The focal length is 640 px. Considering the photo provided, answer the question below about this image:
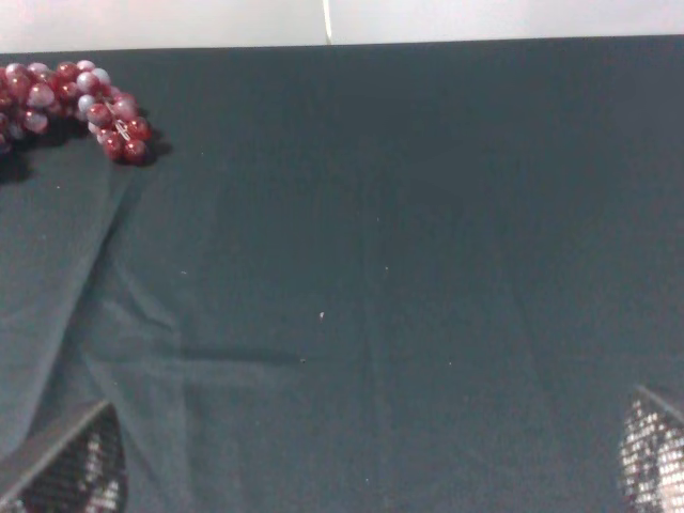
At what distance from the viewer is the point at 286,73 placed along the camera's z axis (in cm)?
59.8

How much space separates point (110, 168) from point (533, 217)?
1.097 ft

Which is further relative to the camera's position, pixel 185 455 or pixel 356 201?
pixel 356 201

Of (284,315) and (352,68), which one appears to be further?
(352,68)

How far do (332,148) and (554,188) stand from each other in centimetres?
17.4

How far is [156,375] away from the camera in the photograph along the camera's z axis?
0.397 metres

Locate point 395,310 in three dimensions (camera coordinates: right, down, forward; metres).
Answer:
(0.036, 0.032, 0.414)

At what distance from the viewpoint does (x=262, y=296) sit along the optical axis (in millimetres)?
430

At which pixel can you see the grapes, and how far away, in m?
(80, 102), 0.519 m

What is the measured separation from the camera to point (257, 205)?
48.7cm

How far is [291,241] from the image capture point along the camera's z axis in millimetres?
461

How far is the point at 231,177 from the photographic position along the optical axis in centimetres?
50.9

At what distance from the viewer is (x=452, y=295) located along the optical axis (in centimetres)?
41.9

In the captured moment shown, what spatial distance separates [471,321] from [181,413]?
0.185 meters

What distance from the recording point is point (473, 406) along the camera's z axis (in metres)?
0.367

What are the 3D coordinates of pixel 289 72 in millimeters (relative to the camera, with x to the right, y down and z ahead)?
(-47, -175, 599)

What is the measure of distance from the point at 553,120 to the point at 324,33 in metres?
0.227
